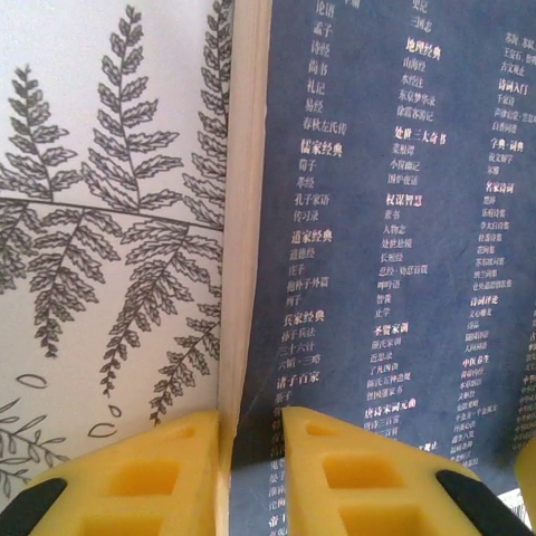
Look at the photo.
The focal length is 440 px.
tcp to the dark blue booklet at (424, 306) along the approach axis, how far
2.3cm

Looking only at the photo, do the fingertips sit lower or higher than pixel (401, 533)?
Higher

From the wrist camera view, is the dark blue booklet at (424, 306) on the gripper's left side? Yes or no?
No

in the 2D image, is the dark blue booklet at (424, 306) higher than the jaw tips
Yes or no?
Yes

